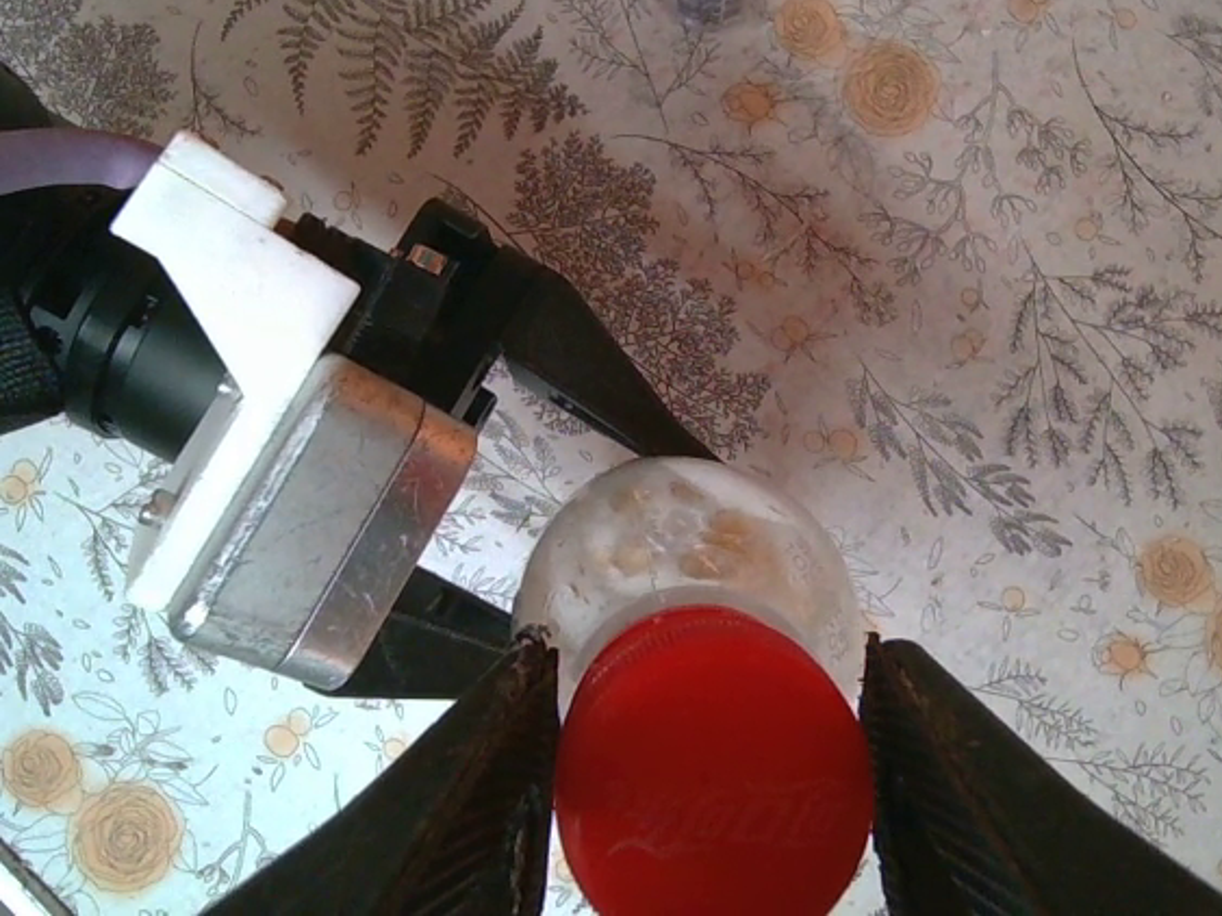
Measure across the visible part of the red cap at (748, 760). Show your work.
Actual size ≈ 2.9 cm
Endpoints: (558, 760), (869, 760)
Size in pixels = 869 − 558 = 311 px
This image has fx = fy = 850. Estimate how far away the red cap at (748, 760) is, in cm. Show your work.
Depth = focal length × actual size ÷ size in pixels = 850 × 2.9 ÷ 311 = 7.9 cm
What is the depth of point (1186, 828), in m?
0.321
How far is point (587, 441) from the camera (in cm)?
32.4
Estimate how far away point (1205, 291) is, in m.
0.335
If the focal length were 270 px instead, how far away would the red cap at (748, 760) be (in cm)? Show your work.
Depth = focal length × actual size ÷ size in pixels = 270 × 2.9 ÷ 311 = 2.5 cm
